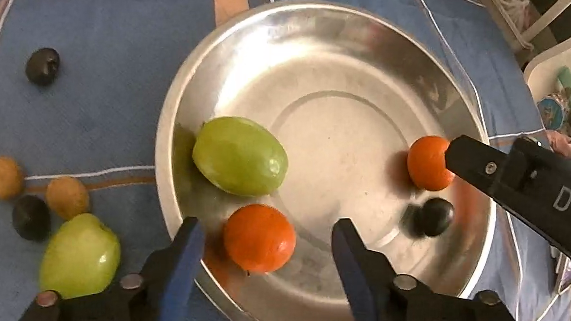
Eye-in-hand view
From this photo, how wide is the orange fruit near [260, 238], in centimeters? 3.6 centimeters
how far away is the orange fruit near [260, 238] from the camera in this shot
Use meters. 0.136 meters
